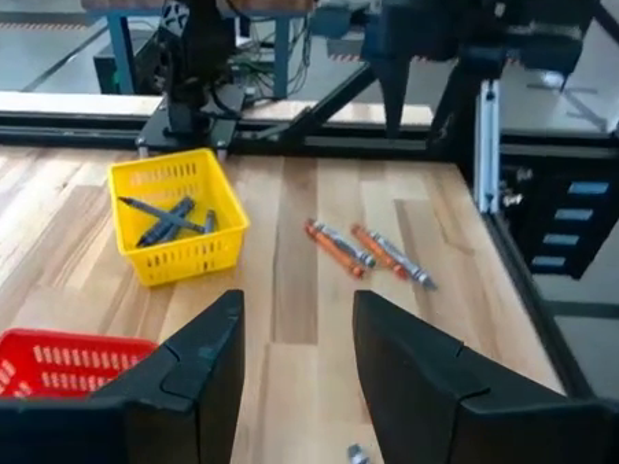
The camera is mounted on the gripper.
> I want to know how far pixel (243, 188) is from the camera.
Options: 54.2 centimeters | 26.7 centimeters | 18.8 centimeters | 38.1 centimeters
54.2 centimeters
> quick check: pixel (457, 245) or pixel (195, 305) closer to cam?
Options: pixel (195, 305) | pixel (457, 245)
pixel (195, 305)
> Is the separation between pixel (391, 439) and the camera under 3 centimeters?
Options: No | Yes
No
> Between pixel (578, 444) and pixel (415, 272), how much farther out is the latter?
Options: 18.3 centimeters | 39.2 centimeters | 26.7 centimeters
39.2 centimeters
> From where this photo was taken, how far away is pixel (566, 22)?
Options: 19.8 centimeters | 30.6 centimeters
30.6 centimeters
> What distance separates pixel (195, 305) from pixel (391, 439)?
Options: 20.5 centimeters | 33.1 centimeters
33.1 centimeters
